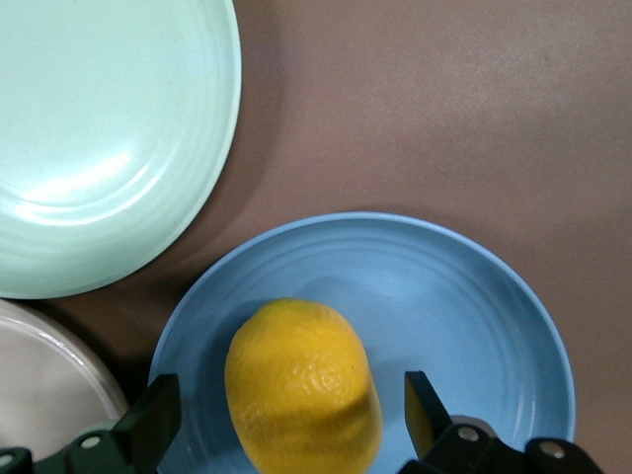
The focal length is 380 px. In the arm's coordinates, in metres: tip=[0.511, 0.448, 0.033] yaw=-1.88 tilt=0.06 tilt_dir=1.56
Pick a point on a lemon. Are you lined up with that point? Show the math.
Lemon: at (301, 387)
Where the gripper would land: (293, 377)
Gap right in the picture: about 0.006 m
Gap up in the picture: about 0.013 m (measured in the arm's xy plane; from this camera angle, the point appears below the landing spot)
Picture right, in the arm's axes = (cos(yaw), sin(yaw)) = (cos(-1.88), sin(-1.88)) = (-0.304, -0.953)
Picture up, in the arm's axes = (-sin(yaw), cos(yaw)) = (0.953, -0.304)
Move = gap right * picture right + gap up * picture up = 0.006 * (-0.304, -0.953) + 0.013 * (0.953, -0.304) = (0.011, -0.010) m
New position = tip + move = (0.511, 0.448) + (0.011, -0.010) = (0.522, 0.438) m
Distance to move = sqrt(0.011^2 + (-0.010)^2) = 0.015 m
Lined up (within 0.02 m)? 0.015 < 0.02, so yes
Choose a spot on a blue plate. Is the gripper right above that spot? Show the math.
Blue plate: at (464, 295)
Where the gripper would land: (293, 377)
Gap right in the picture: about 0.078 m
Gap up in the picture: about 0.030 m
Picture right, in the arm's axes = (cos(yaw), sin(yaw)) = (cos(-1.88), sin(-1.88)) = (-0.304, -0.953)
Picture up, in the arm's axes = (-sin(yaw), cos(yaw)) = (0.953, -0.304)
Move = gap right * picture right + gap up * picture up = 0.078 * (-0.304, -0.953) + 0.030 * (0.953, -0.304) = (0.005, -0.083) m
New position = tip + move = (0.511, 0.448) + (0.005, -0.083) = (0.516, 0.365) m
Distance to move = sqrt(0.005^2 + (-0.083)^2) = 0.083 m
Lined up (within 0.02 m)? 0.083 >= 0.02, so no
